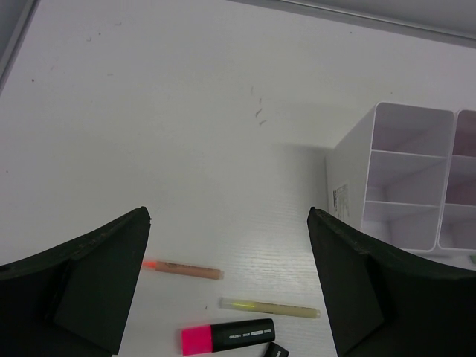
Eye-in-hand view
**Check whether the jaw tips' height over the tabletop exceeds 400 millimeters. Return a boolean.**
false

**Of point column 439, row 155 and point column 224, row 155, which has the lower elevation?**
point column 224, row 155

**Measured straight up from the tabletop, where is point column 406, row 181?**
approximately 48 millimeters

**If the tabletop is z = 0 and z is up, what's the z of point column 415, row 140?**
approximately 78 millimeters

